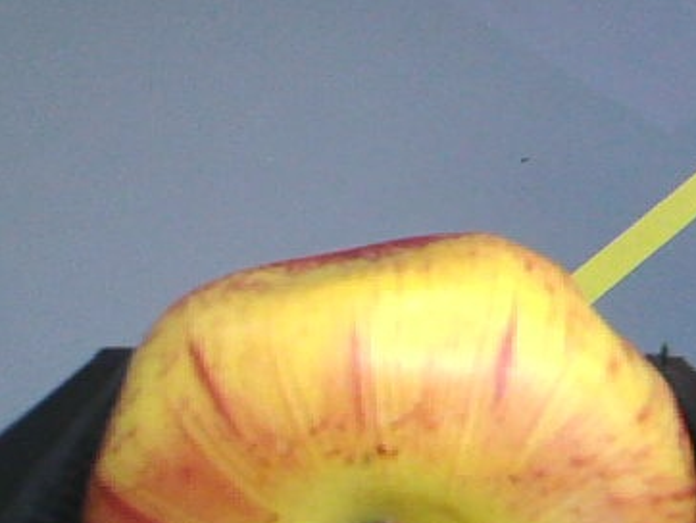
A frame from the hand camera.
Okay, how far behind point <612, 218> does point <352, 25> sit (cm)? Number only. 38
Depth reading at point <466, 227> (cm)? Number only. 147
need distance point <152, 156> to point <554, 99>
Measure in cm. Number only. 71
